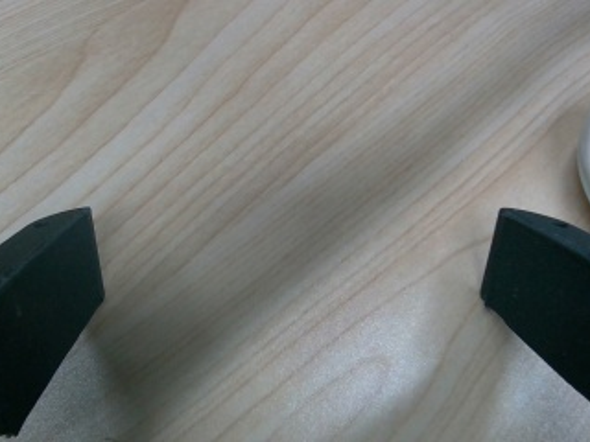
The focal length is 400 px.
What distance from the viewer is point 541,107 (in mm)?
147

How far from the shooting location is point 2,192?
116 mm

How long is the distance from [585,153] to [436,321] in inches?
3.14

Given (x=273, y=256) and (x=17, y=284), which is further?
(x=273, y=256)

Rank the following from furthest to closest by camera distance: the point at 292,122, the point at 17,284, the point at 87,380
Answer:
1. the point at 292,122
2. the point at 87,380
3. the point at 17,284

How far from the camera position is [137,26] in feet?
0.479

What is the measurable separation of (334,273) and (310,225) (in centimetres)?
1.6

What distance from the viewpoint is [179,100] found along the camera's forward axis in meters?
0.135

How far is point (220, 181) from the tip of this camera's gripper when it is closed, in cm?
3.3

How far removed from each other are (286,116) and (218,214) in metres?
0.042

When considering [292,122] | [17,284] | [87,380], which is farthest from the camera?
[292,122]

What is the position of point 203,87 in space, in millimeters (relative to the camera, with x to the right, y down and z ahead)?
(-32, -47, 138)

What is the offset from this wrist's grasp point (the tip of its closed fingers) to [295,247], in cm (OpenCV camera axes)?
(0.1, 0.0, 0.5)

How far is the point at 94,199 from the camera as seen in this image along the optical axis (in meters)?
0.119

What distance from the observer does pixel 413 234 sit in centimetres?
12.4

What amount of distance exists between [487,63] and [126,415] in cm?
16.7

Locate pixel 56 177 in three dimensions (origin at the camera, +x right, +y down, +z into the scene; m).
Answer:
(-0.076, -0.014, 0.120)

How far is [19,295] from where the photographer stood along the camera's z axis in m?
0.060

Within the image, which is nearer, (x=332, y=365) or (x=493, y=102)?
(x=332, y=365)

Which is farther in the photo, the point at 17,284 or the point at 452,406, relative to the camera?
the point at 452,406

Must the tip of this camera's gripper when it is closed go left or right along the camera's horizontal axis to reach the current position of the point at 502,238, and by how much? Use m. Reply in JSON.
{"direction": "right", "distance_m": 0.046}

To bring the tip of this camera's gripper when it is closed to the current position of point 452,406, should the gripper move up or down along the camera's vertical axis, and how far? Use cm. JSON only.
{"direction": "down", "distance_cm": 4.1}

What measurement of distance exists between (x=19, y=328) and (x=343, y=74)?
12.7 cm

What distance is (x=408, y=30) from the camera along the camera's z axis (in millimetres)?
158

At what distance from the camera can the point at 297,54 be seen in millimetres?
148

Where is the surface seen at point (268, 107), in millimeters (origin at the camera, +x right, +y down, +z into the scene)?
(-9, -39, 137)

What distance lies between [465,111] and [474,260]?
0.179 feet
